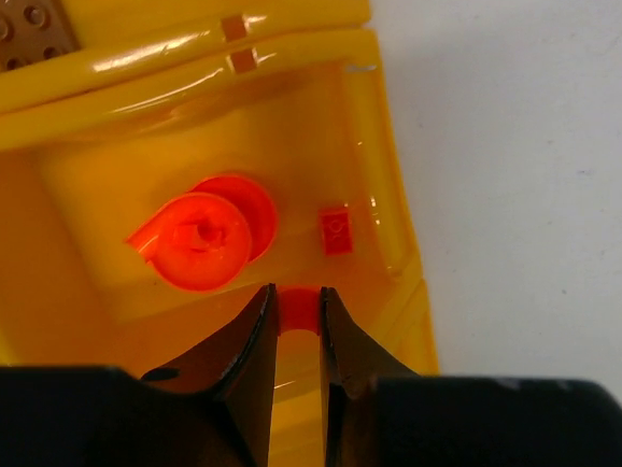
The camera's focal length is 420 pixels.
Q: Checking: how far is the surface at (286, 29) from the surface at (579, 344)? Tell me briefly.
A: It comes to 28.2 centimetres.
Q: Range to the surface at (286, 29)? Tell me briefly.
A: I'd estimate 13.2 centimetres.
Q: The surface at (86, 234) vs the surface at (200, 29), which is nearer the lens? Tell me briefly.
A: Looks like the surface at (200, 29).
